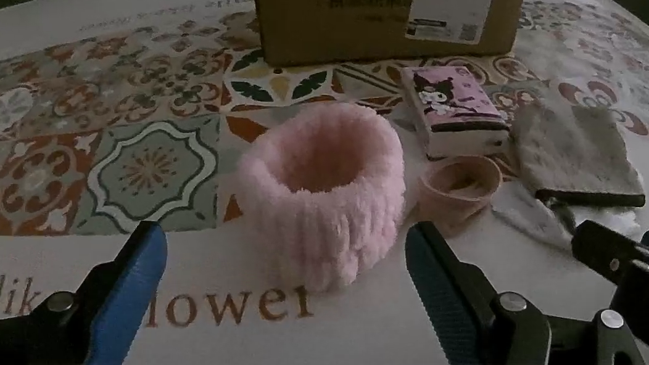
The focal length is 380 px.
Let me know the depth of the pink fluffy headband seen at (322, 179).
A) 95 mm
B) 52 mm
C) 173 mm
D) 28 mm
C
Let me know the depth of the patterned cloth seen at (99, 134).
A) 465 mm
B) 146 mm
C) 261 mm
C
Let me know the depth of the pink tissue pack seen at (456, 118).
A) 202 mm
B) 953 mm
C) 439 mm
A
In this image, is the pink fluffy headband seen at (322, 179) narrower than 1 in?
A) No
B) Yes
A
